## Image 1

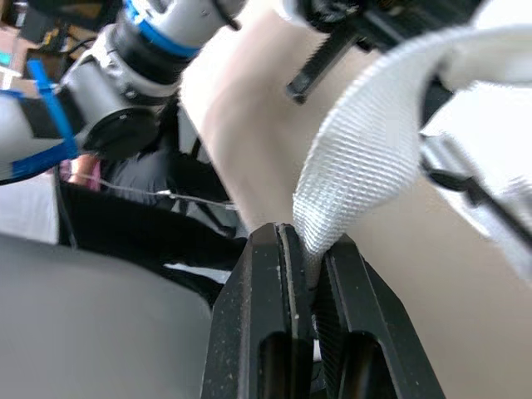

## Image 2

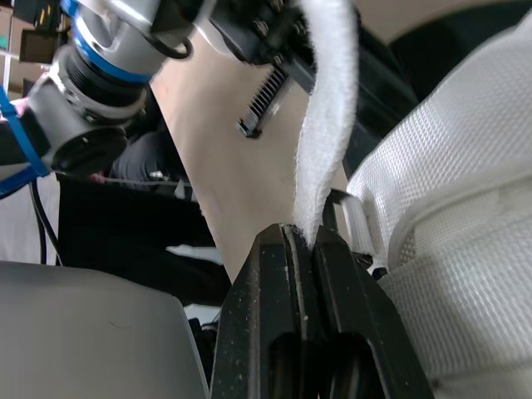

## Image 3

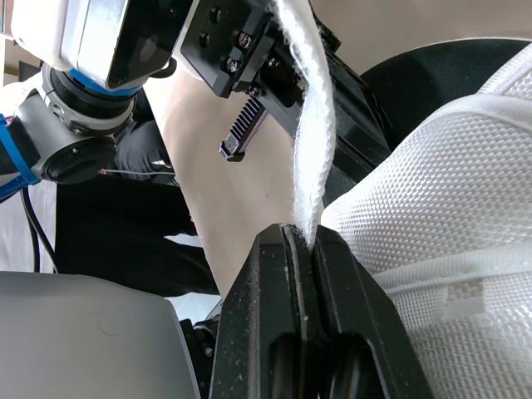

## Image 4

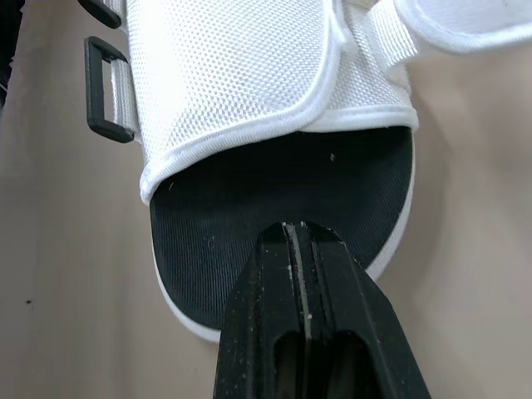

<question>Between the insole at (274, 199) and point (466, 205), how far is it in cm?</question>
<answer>8.0</answer>
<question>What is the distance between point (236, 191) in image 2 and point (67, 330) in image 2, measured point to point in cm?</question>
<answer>15.1</answer>
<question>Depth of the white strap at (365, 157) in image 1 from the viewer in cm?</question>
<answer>6.4</answer>
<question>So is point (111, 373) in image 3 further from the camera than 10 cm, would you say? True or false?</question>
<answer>true</answer>
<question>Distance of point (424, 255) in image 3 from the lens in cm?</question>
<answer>8.2</answer>
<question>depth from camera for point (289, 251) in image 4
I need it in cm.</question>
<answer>7.1</answer>
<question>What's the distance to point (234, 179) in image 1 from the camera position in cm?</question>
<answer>29.4</answer>
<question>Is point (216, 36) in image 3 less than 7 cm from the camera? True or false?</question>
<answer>false</answer>
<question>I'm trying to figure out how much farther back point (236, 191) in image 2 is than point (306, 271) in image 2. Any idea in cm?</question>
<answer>19.2</answer>
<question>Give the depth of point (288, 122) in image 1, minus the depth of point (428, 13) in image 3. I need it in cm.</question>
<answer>11.3</answer>
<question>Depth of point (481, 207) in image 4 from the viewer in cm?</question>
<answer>13.0</answer>
